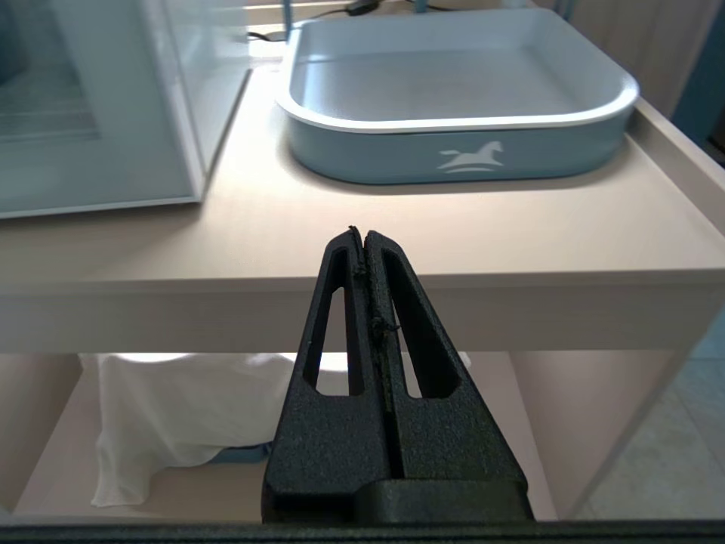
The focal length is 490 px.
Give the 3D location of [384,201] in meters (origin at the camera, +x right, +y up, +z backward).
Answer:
(0.018, 0.063, -0.440)

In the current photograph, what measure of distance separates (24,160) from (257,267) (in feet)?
0.710

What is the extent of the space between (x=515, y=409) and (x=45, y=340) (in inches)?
28.27

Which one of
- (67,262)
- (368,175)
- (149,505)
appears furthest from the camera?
(149,505)

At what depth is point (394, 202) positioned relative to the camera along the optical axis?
1.435ft

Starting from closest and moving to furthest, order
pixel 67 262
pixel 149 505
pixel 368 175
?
pixel 67 262, pixel 368 175, pixel 149 505

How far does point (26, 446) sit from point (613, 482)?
120.0cm

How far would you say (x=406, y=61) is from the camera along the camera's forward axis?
677 millimetres

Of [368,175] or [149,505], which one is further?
[149,505]

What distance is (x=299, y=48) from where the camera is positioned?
619 mm

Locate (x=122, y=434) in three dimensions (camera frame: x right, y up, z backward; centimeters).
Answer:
(-35.3, -23.9, -69.0)

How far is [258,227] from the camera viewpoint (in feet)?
1.349

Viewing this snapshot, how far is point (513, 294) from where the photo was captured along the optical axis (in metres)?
0.395

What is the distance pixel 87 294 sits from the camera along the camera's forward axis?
0.374m

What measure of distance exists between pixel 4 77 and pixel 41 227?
129 millimetres

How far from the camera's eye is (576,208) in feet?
1.415

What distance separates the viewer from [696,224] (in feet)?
1.369

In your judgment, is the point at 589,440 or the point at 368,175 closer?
the point at 368,175

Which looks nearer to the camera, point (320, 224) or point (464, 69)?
point (320, 224)

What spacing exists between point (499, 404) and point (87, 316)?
0.682m

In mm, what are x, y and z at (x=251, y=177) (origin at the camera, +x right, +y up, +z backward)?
(-107, 91, -466)

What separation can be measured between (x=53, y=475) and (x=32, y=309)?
52.0 centimetres

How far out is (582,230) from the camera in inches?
16.16
